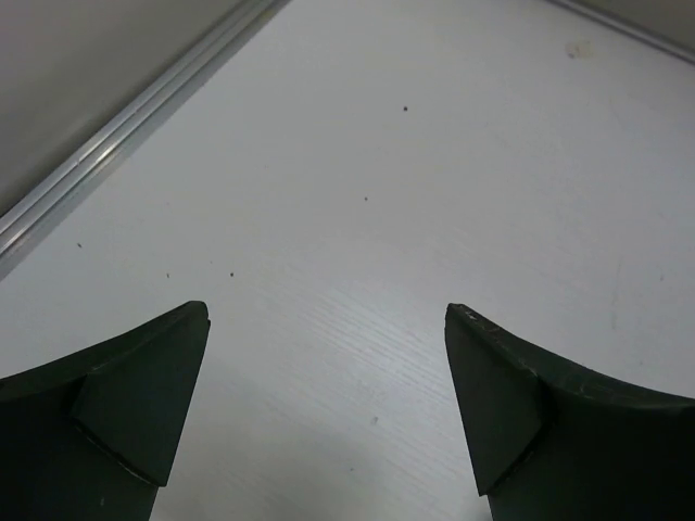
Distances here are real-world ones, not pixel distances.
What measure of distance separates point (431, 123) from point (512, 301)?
16.5cm

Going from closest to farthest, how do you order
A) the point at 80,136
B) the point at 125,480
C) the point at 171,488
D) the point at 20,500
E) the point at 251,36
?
the point at 20,500, the point at 125,480, the point at 171,488, the point at 80,136, the point at 251,36

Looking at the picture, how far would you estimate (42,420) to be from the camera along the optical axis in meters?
0.07

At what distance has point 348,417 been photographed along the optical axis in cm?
26.0

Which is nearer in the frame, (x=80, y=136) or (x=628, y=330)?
(x=628, y=330)

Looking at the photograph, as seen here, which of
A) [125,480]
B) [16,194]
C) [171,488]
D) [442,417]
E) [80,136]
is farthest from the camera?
[80,136]

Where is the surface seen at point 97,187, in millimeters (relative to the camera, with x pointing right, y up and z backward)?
(-180, 58, -315)

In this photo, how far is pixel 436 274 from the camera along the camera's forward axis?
305mm

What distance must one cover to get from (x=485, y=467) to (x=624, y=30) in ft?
1.68

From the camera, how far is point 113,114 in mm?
379

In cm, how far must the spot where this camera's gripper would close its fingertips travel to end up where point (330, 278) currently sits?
14.9

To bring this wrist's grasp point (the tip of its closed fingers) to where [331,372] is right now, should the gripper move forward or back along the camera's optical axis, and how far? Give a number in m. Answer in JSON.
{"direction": "forward", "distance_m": 0.122}

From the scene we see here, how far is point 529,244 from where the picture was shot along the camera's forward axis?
1.054 ft

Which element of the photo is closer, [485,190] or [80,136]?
[485,190]

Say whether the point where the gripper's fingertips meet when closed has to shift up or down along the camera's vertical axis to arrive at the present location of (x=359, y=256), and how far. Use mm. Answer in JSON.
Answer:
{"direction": "up", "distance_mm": 22}

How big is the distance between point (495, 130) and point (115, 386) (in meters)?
0.36

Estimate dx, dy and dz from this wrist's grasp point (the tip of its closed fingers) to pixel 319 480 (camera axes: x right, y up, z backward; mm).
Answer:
(-6, -108, -96)

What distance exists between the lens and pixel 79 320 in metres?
0.27

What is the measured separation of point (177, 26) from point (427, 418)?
40.7 centimetres

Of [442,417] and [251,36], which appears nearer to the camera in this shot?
[442,417]

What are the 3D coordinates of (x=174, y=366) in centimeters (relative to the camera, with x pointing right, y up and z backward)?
(-4.7, -2.9, -12.2)

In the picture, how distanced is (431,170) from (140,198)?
0.22 m

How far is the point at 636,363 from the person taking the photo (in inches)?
11.39

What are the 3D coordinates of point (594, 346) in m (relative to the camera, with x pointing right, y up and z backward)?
(0.176, -0.057, -0.292)

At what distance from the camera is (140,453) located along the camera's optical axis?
0.10 m

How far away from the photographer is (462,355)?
12.8 centimetres

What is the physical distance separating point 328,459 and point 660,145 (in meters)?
0.39
